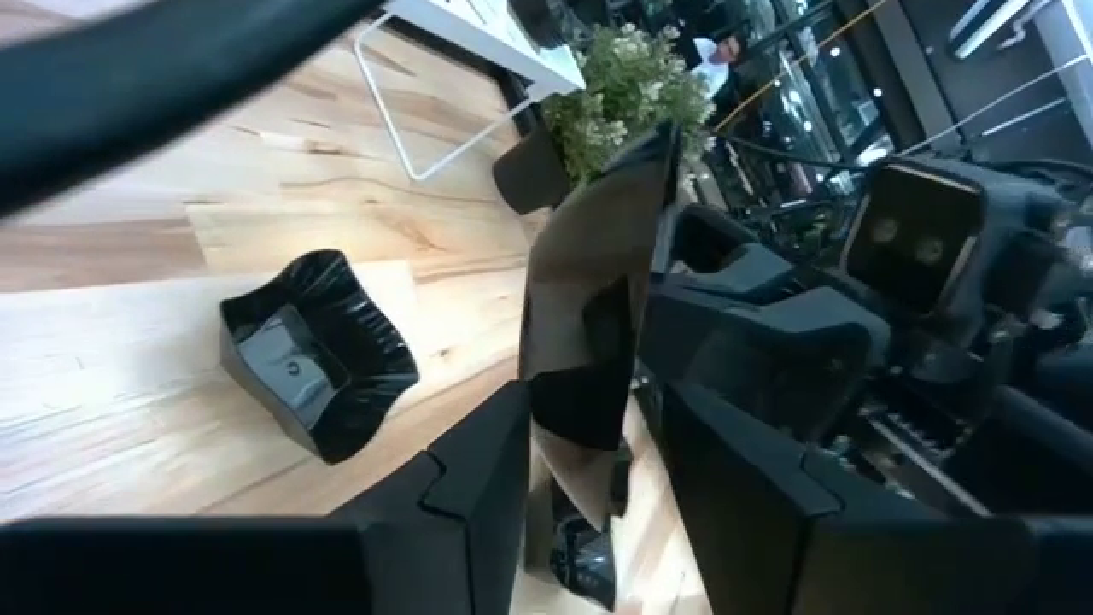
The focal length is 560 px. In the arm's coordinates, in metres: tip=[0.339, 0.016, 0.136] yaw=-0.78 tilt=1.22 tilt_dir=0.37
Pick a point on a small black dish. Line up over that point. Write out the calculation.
Small black dish: at (316, 356)
Going straight down, the gripper lands at: (598, 410)
Offset right in the image ≈ 0.020 m (measured in the arm's xy plane; from this camera angle, the point appears left of the landing spot)
Offset up in the image ≈ 0.115 m
Image right, in the arm's axes = (cos(yaw), sin(yaw)) = (cos(-0.78), sin(-0.78)) = (0.711, -0.703)
Image up, in the arm's axes = (-sin(yaw), cos(yaw)) = (0.703, 0.711)
Move = offset right × image right + offset up × image up = 0.020 × (0.711, -0.703) + 0.115 × (0.703, 0.711) = (0.095, 0.068) m
New position = tip + move = (0.339, 0.016) + (0.095, 0.068) = (0.434, 0.084) m
Distance to move = √(0.095² + 0.068²) = 0.117 m
Lined up before moving (within 0.02 m)? 0.117 ≥ 0.02, so no
